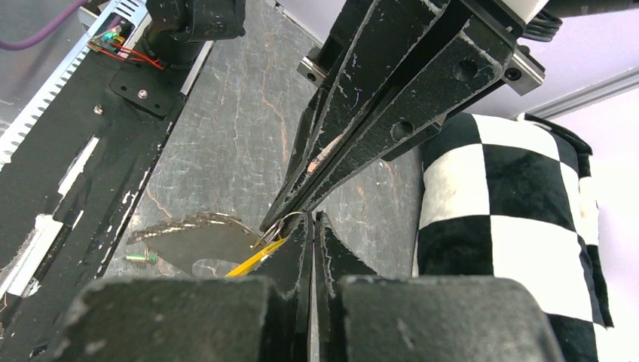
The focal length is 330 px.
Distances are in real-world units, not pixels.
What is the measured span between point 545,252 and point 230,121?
53.8 cm

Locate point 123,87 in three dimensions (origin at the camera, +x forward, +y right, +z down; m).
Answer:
(0.385, -0.232, -0.113)

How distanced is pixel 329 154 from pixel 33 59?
1.265 feet

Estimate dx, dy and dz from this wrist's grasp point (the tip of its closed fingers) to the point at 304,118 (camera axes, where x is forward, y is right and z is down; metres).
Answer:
(0.037, -0.006, -0.053)

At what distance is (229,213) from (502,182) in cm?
47.2

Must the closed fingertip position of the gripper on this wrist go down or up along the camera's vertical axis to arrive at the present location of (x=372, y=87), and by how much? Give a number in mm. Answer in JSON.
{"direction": "up", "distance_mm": 54}

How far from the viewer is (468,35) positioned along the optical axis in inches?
4.17

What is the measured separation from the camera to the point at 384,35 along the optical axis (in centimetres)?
11.5

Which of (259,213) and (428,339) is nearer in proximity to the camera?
(428,339)

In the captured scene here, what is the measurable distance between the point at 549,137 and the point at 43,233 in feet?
2.698

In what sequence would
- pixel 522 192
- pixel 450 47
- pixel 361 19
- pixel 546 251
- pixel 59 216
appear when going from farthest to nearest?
pixel 522 192 → pixel 546 251 → pixel 59 216 → pixel 361 19 → pixel 450 47

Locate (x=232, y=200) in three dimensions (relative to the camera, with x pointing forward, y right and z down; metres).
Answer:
(0.442, -0.116, 0.025)

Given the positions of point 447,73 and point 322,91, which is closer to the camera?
point 447,73

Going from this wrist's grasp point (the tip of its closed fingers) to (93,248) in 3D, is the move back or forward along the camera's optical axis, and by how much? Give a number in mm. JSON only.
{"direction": "forward", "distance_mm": 180}

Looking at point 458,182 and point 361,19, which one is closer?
point 361,19

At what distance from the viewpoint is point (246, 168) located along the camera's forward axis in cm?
47.0

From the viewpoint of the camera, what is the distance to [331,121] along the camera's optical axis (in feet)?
0.448

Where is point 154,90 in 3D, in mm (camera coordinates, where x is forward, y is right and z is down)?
(408, -205, -115)

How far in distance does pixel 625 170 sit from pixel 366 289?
2.785ft

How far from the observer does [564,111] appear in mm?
766

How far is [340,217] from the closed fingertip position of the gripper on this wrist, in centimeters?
41.5

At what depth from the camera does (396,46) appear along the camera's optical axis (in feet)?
0.379

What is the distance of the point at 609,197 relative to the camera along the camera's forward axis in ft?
2.083

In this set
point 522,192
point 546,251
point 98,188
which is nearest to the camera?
point 98,188

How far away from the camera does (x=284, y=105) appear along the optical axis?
0.553 meters

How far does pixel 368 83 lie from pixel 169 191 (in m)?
0.337

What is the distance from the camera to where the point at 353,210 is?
1.920ft
